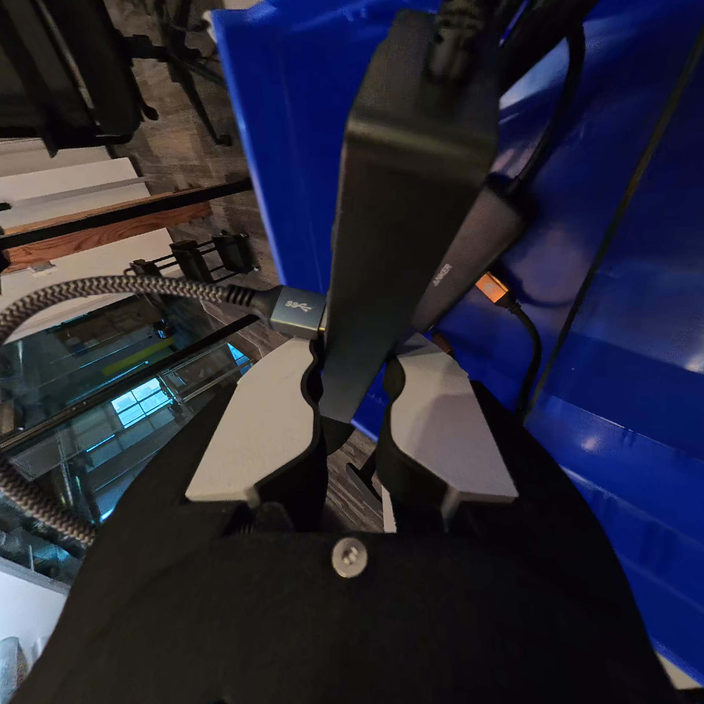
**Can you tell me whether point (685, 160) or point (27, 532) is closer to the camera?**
point (685, 160)

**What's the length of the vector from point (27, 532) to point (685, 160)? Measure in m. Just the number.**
5.23

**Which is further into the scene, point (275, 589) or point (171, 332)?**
point (171, 332)

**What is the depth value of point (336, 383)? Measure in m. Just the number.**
0.13

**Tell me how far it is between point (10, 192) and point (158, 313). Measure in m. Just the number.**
2.17

